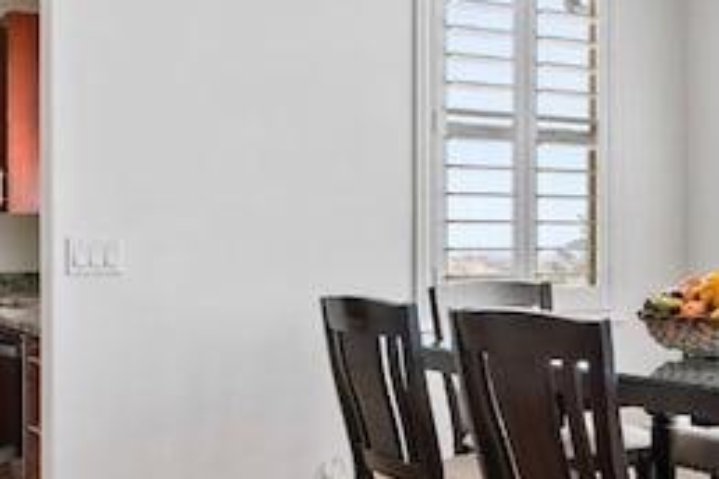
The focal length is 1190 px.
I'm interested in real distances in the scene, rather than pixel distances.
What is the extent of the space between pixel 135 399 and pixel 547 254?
1.59 m

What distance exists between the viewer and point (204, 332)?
3.85m

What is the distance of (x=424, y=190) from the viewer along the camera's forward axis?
4173 millimetres

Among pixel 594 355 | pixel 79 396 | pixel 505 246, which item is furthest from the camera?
pixel 505 246

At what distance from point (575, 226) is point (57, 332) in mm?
1920

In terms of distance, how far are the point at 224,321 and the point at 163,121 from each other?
25.7 inches

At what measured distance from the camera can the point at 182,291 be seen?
12.5ft

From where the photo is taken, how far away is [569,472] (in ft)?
6.68

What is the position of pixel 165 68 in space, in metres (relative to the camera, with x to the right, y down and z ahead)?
(-0.58, -0.53, 3.77)

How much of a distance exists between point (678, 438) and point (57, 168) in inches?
76.5

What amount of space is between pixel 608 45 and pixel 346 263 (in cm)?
138

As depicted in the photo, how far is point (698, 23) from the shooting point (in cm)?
464

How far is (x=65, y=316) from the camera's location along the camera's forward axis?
364 cm

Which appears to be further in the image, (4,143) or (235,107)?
(4,143)

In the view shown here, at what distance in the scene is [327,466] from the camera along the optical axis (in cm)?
402

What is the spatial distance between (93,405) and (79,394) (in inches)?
2.1

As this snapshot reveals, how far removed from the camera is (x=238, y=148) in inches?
153

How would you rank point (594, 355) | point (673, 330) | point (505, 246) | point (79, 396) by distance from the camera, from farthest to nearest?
point (505, 246)
point (79, 396)
point (673, 330)
point (594, 355)

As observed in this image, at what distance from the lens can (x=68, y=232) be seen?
3636 mm

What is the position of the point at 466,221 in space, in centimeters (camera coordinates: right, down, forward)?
(39, -6, 426)

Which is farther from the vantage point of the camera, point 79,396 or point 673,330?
point 79,396

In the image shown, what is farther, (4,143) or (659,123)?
(4,143)

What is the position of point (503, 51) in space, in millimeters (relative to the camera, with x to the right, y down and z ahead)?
(525, -686, 4317)
